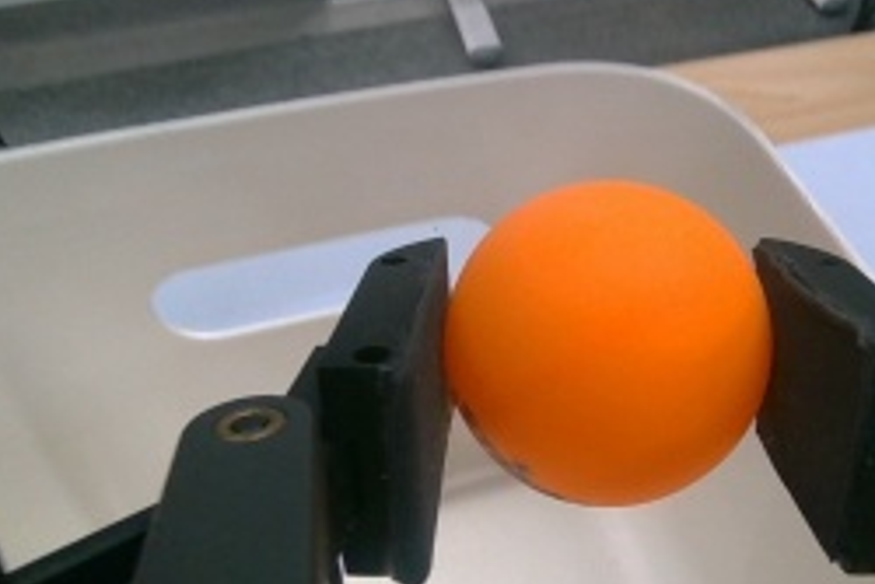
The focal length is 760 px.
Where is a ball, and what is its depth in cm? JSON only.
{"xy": [610, 344], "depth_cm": 9.5}
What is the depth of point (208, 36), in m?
1.501
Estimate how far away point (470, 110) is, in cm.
16.0
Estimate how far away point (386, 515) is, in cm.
8.5
